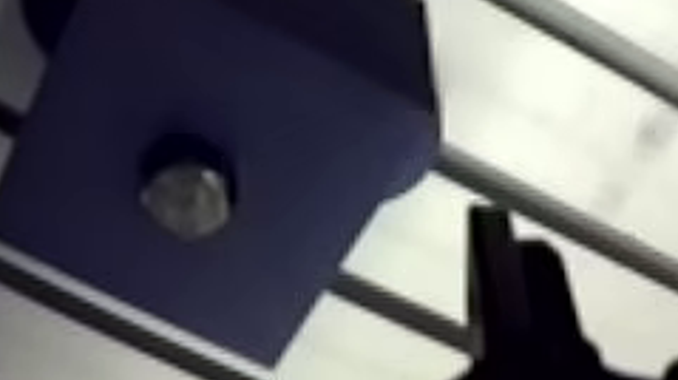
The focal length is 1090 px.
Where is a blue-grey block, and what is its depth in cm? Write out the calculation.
Pixel: (242, 43)
Edges: (59, 43), (378, 202)
Size in the image = sqrt((378 - 59)^2 + (202 - 43)^2) = 356 px
Physical size ≈ 7.3 cm
Distance from the camera = focal length * physical size / size in the image = 1090 * 7.3 / 356 = 22.4 cm
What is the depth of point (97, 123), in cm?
21.7
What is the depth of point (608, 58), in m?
0.294
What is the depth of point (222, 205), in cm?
21.7
